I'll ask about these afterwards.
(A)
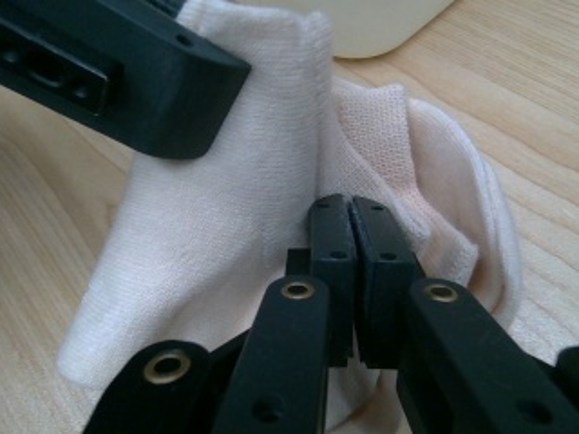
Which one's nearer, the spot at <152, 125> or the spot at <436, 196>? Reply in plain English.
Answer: The spot at <152, 125>.
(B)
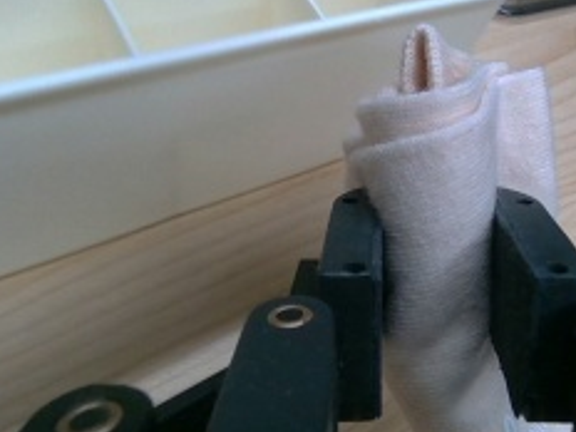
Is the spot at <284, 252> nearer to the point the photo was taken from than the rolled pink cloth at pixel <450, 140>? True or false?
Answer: False
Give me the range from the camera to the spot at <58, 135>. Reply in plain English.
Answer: Somewhere near 11.6 cm.
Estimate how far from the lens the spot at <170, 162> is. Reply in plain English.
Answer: Maybe 14.6 cm.
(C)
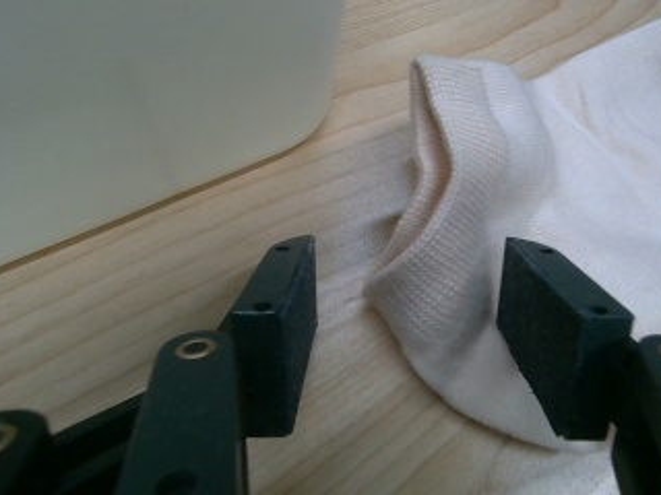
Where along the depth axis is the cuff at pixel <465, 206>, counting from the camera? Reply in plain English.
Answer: Roughly 9.7 cm.
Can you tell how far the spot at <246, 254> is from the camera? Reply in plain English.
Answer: I'd estimate 11.8 cm.
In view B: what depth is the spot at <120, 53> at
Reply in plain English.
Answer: It's about 15.4 cm away.
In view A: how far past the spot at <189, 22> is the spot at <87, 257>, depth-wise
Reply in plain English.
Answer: My estimate is 6.1 cm.
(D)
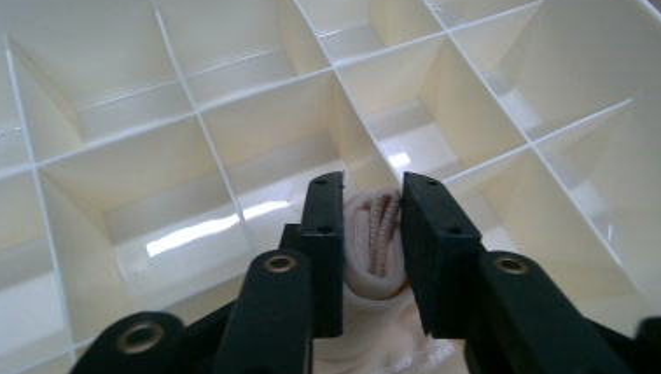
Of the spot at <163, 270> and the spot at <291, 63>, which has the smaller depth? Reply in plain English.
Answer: It looks like the spot at <163, 270> is nearer.
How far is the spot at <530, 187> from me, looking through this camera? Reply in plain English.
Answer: I'd estimate 15.7 cm.
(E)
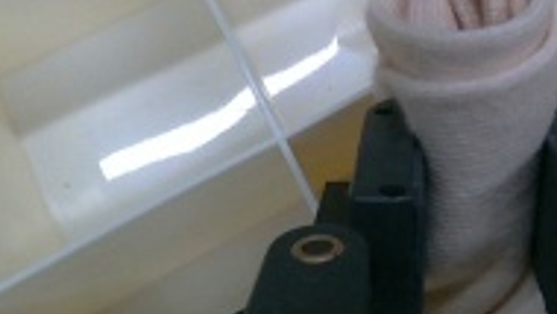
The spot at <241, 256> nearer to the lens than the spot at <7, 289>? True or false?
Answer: False
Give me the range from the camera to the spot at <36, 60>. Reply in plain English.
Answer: Looks like 16.9 cm.
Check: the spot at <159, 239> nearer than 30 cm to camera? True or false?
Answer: True
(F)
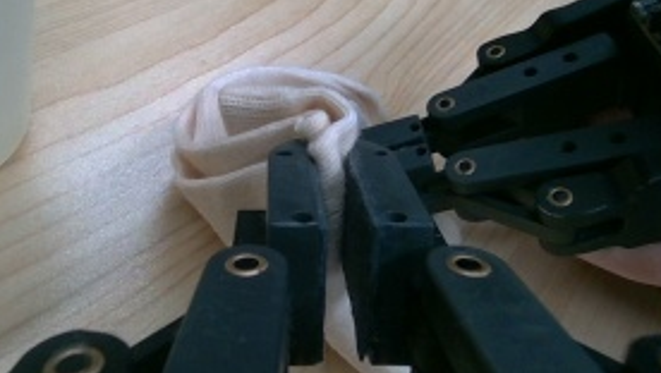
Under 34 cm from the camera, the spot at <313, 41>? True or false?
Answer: True
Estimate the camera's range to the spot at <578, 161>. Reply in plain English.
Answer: The camera is 10.8 cm from the spot at <578, 161>.
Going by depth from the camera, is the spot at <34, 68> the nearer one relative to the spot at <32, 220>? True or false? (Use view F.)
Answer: False
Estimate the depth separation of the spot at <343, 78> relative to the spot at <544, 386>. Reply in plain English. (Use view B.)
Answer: Something like 7.5 cm.
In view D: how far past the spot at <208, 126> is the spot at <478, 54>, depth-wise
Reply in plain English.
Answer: That's about 4.7 cm.
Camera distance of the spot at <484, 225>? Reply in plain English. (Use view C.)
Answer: About 9.1 cm.
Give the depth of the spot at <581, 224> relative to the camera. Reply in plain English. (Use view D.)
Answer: I'd estimate 14.0 cm.
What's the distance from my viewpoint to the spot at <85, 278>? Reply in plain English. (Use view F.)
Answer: Close to 13.0 cm.
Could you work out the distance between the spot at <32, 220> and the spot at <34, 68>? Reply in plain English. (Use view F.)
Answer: 5.3 cm
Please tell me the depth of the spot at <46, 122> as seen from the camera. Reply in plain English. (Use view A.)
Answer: It's roughly 16.2 cm from the lens.
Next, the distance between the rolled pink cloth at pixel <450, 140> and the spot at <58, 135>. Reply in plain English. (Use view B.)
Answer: About 7.9 cm.
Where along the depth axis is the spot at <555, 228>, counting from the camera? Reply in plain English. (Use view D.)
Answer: I'd estimate 15.3 cm.
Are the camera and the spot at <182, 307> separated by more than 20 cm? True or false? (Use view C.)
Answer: False
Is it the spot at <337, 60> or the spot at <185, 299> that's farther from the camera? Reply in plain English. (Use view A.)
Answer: The spot at <337, 60> is the farther one.
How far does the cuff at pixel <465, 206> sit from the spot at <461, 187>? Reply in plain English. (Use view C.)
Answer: About 0.5 cm apart.
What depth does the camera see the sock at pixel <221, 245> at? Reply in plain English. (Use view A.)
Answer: Approximately 7.8 cm.
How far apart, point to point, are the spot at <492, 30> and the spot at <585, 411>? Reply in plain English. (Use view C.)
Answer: My estimate is 15.1 cm.
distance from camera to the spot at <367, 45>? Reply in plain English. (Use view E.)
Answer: 15.7 cm, roughly.
